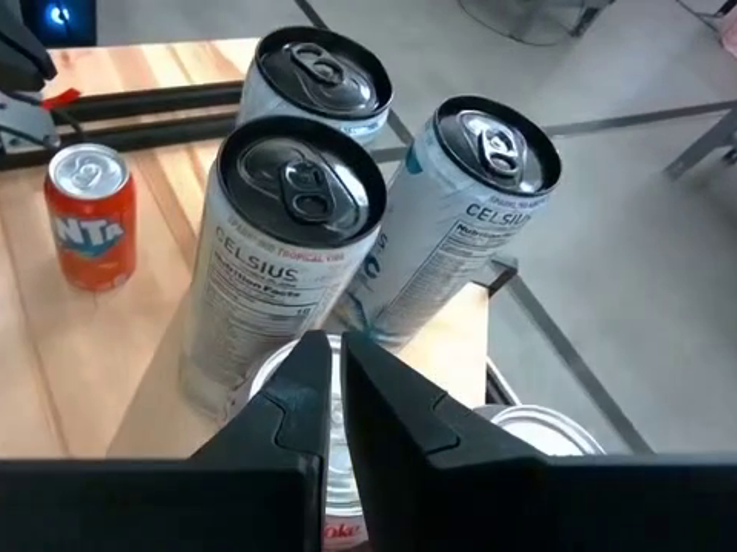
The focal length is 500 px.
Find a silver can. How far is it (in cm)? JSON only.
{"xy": [295, 192], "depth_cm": 14.9}
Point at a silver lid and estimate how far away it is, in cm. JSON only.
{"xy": [88, 167], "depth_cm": 35.9}
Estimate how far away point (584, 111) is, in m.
2.495
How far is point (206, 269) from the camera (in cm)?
17.0
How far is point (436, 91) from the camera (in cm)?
226.3
